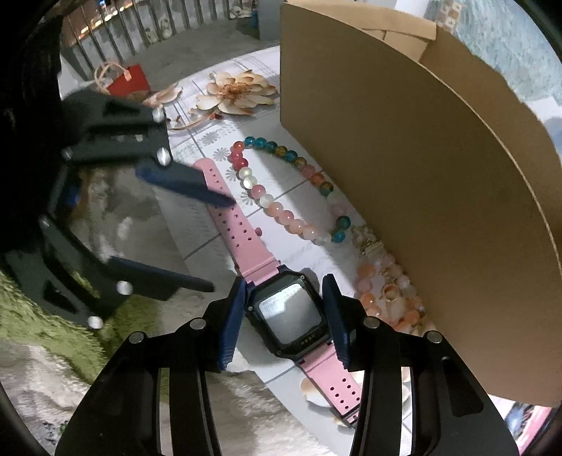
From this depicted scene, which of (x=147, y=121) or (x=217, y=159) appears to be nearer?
(x=147, y=121)

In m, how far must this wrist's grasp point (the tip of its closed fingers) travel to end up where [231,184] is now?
0.077

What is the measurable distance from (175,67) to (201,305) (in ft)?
5.170

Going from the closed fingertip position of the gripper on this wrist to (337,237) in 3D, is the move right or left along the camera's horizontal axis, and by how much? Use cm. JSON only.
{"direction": "right", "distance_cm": 2.9}

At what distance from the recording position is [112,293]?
0.072 metres

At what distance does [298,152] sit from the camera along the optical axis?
145 millimetres

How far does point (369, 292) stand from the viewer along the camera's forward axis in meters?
0.118

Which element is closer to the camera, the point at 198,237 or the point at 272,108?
the point at 198,237

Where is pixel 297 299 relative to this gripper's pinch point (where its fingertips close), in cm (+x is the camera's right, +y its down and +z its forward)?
(0.4, -0.1, -2.0)

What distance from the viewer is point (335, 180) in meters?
0.140

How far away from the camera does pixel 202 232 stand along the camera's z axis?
0.413ft

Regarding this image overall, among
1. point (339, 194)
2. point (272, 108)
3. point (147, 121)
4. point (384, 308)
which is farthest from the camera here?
point (272, 108)

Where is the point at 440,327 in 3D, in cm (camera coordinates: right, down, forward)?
(10.7, 6.7, 11.1)

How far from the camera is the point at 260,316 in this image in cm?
10.3

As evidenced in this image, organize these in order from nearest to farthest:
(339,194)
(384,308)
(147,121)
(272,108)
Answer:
(147,121) < (384,308) < (339,194) < (272,108)

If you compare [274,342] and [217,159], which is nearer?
[274,342]

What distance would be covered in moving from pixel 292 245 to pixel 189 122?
0.448 ft

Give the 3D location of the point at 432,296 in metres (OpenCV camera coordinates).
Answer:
(0.092, 0.042, 0.111)

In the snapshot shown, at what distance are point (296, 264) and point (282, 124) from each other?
0.105 m

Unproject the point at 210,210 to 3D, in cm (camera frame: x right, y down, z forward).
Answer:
(-4.8, -1.3, 13.0)

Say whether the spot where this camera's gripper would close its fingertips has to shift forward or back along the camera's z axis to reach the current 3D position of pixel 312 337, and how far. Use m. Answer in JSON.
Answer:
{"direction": "back", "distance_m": 0.026}

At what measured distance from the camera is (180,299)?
11.4 cm

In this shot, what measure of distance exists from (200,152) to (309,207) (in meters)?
0.090

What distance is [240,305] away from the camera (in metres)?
0.098

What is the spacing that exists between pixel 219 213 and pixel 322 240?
0.212ft

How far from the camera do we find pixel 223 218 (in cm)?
12.8

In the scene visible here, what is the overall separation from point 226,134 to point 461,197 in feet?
0.510
